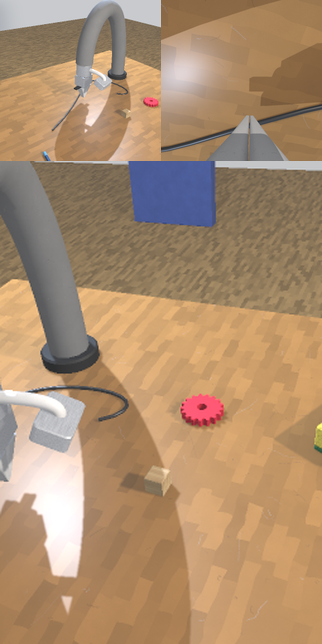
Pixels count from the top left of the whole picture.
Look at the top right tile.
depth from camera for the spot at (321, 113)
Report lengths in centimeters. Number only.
12.1

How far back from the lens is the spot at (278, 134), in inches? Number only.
5.4

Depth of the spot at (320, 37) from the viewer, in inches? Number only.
3.5

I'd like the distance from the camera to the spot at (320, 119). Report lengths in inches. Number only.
4.9

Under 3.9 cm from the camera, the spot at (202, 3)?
no

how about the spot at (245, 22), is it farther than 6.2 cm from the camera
yes

